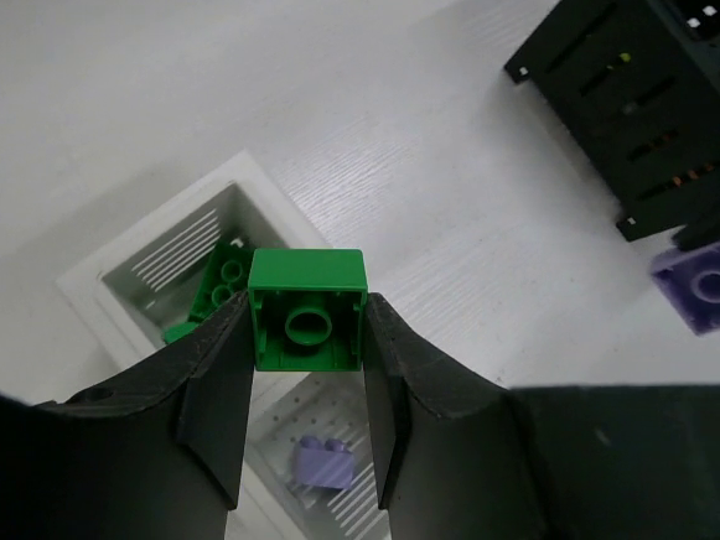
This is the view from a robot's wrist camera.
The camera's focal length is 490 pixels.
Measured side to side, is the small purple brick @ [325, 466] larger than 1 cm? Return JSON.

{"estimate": true}

